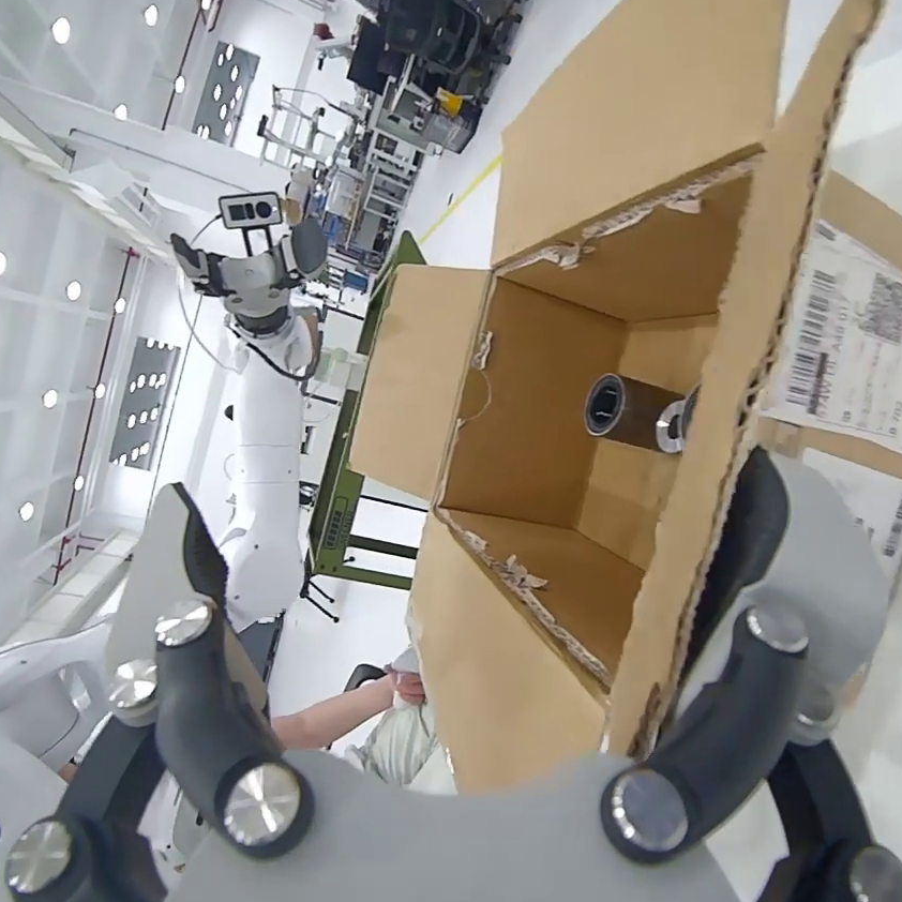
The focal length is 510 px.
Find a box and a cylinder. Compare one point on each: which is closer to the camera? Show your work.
Box: pixel (567, 512), depth ≈ 52.6 cm
Cylinder: pixel (639, 415), depth ≈ 39.0 cm
Compare the depths: 39.0 < 52.6
Answer: cylinder
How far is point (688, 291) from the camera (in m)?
0.370
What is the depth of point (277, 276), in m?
0.534
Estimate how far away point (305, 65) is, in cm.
510.6
